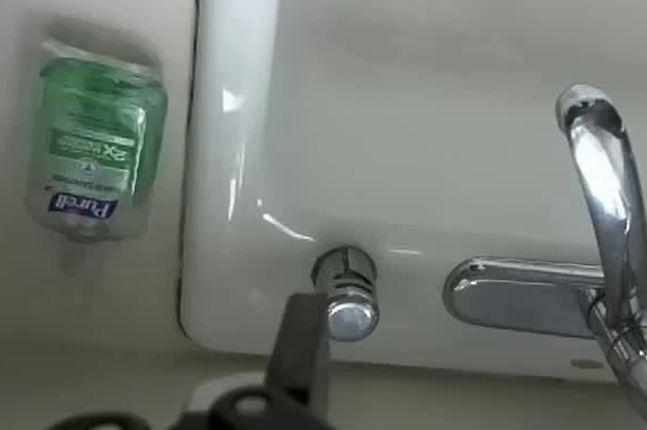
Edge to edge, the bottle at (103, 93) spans 0.07 metres.
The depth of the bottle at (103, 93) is 0.47 metres.
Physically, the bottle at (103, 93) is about 0.11 metres in length.
